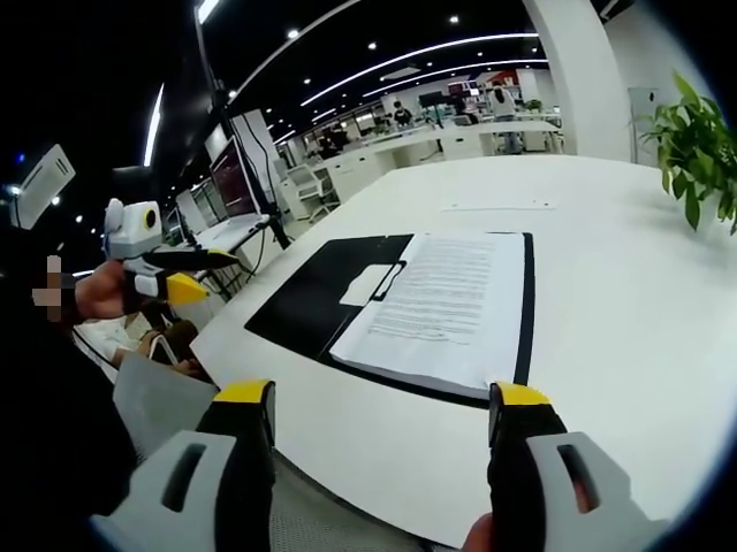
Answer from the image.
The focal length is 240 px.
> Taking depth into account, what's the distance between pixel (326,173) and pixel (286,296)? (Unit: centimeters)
310.4cm
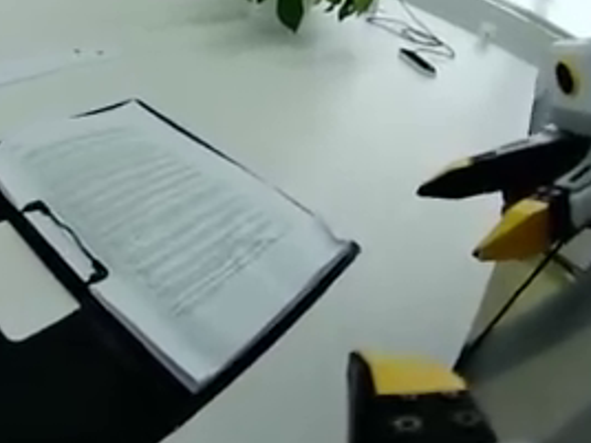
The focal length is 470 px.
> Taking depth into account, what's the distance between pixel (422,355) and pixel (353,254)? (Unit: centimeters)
11.9cm
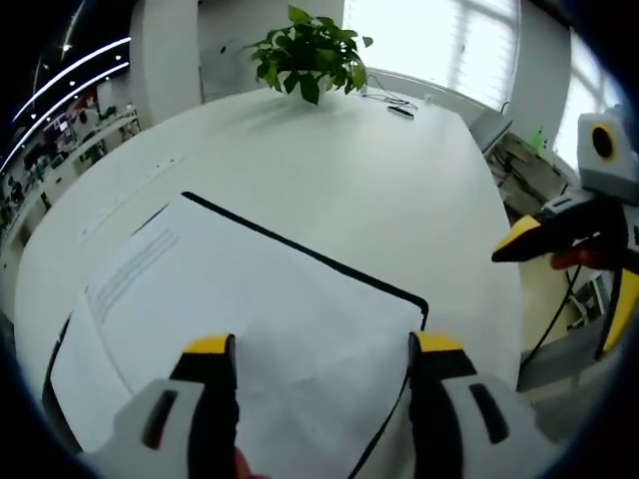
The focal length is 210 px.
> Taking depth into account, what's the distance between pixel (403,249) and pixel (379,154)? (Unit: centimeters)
22.2cm
